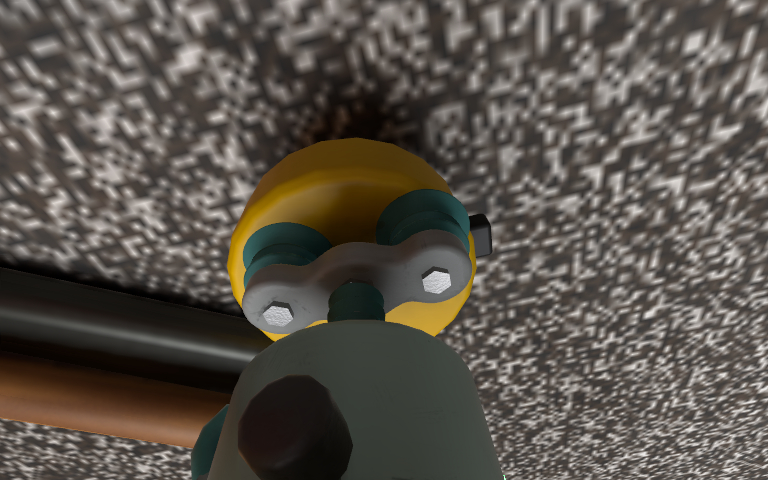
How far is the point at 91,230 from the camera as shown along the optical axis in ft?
0.67

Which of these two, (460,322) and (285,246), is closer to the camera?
(285,246)

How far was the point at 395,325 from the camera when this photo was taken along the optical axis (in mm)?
68

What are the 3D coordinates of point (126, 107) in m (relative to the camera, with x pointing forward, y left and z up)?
(0.169, 0.117, 0.060)

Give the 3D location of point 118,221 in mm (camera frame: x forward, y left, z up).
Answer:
(201, 143, 10)

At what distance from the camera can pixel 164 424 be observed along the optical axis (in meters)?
0.20

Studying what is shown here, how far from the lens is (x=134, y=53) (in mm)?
157

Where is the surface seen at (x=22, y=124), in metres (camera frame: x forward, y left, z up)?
(0.170, 0.165, 0.053)

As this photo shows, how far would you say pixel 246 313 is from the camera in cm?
11.2

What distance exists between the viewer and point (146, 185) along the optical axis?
190mm

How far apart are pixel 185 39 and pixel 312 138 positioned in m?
0.07

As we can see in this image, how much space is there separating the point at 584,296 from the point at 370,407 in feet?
0.81

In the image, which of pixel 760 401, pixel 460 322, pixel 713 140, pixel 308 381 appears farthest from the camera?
pixel 760 401

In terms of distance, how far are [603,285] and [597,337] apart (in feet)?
0.18

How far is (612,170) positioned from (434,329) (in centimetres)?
13.6

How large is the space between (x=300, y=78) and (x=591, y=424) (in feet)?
1.29

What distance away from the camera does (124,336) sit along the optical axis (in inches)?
8.22

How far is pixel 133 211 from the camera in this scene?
0.650 ft

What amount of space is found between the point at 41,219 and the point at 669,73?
324 mm

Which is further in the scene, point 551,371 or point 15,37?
point 551,371

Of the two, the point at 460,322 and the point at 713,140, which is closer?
the point at 713,140

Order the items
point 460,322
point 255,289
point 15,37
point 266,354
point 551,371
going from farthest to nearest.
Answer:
point 551,371 → point 460,322 → point 15,37 → point 255,289 → point 266,354

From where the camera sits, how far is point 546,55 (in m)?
0.17
